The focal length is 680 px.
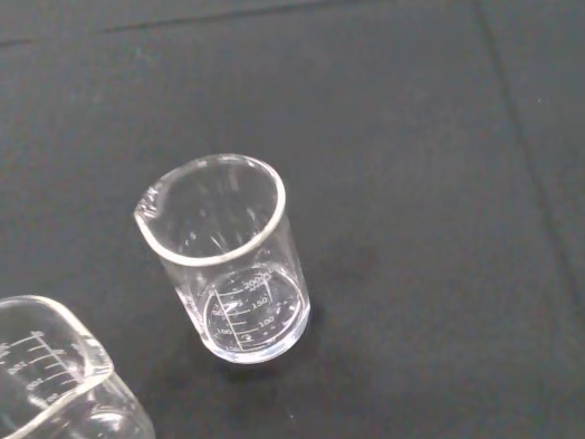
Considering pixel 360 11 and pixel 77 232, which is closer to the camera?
pixel 77 232

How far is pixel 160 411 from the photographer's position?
1.171 ft

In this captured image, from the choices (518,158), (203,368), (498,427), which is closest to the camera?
(498,427)

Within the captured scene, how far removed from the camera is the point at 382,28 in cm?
54.3

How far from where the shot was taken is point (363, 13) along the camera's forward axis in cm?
55.9

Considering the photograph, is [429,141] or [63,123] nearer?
[429,141]

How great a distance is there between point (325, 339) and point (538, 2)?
336 millimetres

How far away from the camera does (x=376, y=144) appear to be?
1.506 feet

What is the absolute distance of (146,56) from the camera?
56.6 centimetres

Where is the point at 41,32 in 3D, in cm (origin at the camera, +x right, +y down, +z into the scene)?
(-22.0, -16.4, 61.3)

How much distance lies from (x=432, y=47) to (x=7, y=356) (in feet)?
1.20

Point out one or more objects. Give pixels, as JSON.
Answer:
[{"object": "spouted beaker", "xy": [228, 270]}]

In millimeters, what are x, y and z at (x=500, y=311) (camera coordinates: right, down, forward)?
(111, 49, 362)

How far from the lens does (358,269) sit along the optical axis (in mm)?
394

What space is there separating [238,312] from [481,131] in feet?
0.72

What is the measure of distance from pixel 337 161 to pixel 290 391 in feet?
0.55

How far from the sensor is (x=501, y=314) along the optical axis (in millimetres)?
360

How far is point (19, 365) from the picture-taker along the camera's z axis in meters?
0.32
